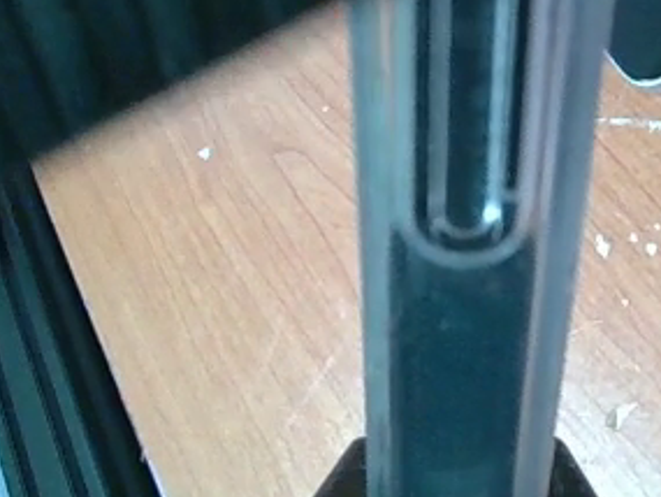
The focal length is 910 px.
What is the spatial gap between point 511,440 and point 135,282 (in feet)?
1.212

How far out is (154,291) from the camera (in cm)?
40.8

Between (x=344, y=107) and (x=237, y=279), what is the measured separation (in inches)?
3.19

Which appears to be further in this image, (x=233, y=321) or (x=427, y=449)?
(x=233, y=321)

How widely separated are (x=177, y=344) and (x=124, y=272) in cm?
5.5

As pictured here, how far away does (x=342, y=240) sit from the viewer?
336mm

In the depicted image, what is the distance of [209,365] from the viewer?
372 millimetres

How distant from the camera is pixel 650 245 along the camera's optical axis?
251 mm

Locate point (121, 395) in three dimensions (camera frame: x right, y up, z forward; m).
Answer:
(-0.088, -0.062, 0.407)

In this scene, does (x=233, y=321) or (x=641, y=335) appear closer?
(x=641, y=335)

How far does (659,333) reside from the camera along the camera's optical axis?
0.803 ft

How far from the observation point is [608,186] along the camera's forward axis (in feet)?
0.865

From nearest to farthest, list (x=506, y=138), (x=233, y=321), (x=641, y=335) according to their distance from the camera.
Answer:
(x=506, y=138), (x=641, y=335), (x=233, y=321)

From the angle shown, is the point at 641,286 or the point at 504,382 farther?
the point at 641,286

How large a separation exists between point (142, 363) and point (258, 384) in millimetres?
73

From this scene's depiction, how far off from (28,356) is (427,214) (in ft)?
1.444

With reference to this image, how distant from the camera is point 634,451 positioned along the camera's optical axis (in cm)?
24.4

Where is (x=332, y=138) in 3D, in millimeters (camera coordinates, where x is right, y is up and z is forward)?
(1, 43, 350)

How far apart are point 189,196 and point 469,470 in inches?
13.80

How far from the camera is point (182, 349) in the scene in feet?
1.265

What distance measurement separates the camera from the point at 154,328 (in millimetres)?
402

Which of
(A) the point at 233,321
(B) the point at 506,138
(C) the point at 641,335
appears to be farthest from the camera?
(A) the point at 233,321

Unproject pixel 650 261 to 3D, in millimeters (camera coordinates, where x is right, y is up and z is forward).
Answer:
(91, -4, 250)
